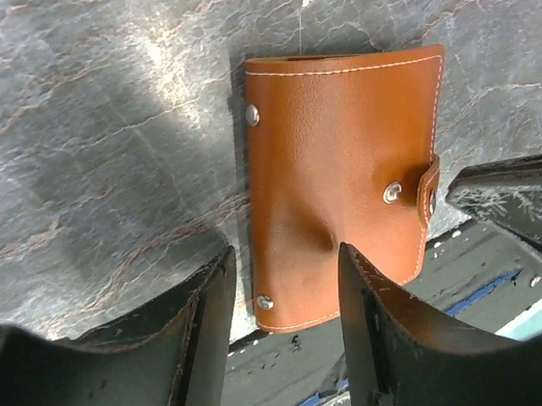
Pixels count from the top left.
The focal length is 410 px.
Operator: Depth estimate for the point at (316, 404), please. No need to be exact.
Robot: 0.21 m.
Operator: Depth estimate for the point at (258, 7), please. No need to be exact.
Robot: 0.12 m.
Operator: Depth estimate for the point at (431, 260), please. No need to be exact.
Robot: 0.22 m.
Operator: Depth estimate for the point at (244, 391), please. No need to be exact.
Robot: 0.19 m.
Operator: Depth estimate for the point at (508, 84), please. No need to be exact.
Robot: 0.20 m.
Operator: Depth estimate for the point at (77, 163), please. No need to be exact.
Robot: 0.12 m.
